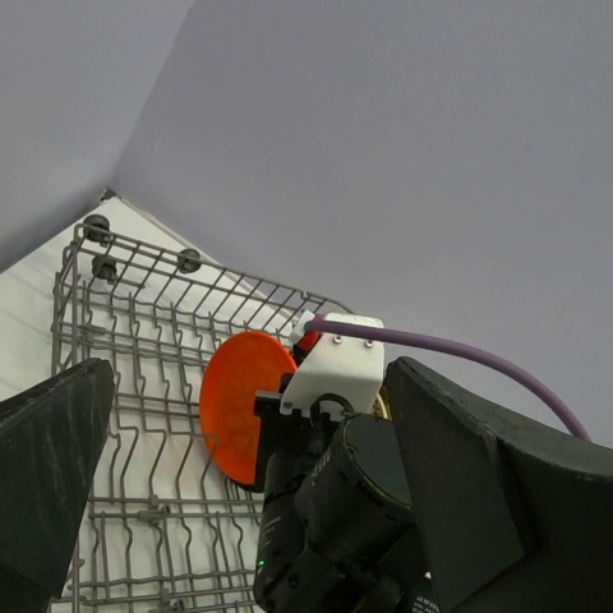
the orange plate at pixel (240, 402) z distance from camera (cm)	52.4
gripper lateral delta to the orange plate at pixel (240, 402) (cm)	2.3 to the left
